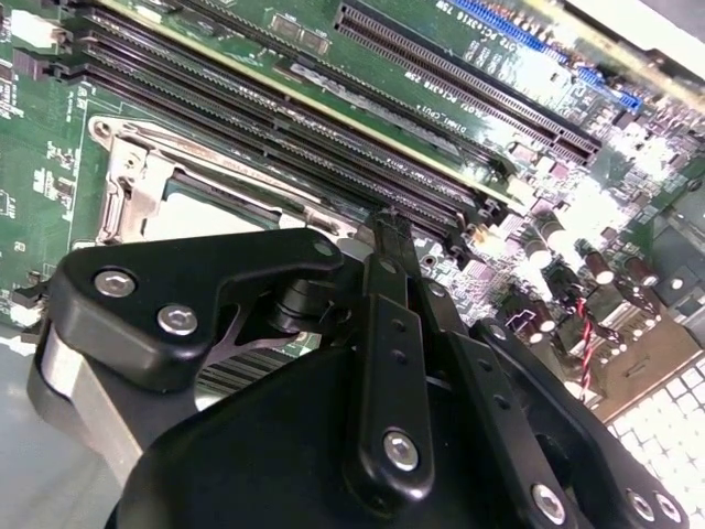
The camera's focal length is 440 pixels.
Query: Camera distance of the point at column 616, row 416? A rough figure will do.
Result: About 16 cm
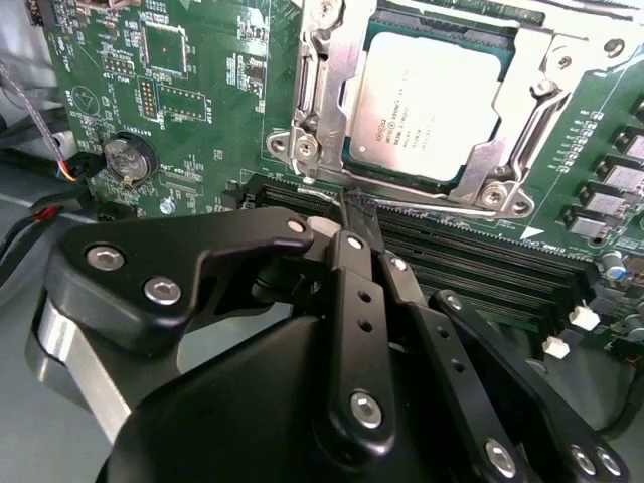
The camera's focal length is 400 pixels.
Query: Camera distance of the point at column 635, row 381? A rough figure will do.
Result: About 16 cm
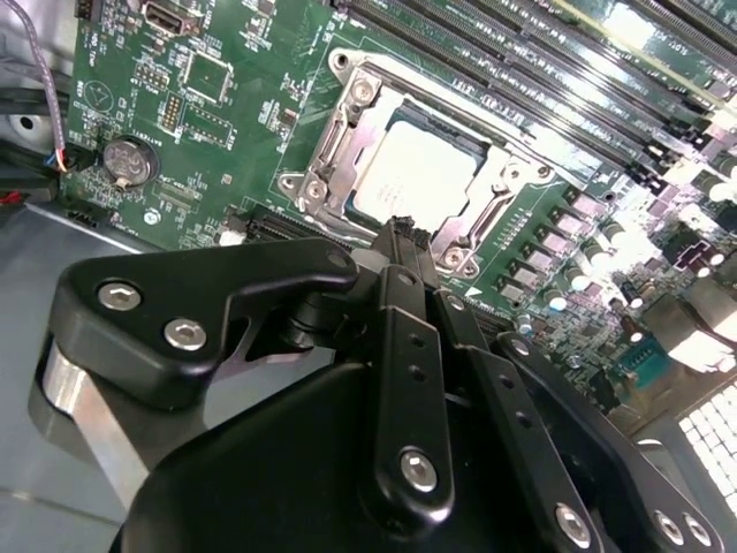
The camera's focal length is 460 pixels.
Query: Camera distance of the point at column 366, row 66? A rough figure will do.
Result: About 17 cm
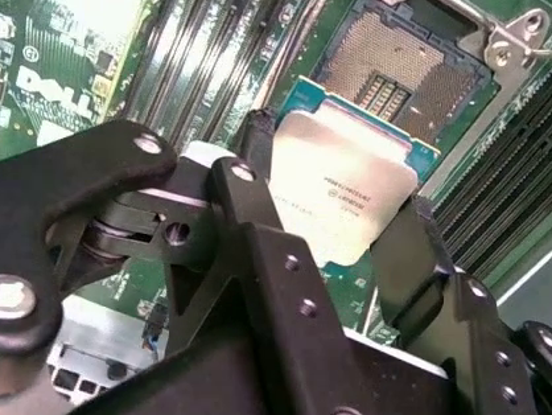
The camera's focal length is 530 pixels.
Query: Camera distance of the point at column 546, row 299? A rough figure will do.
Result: About 20 cm
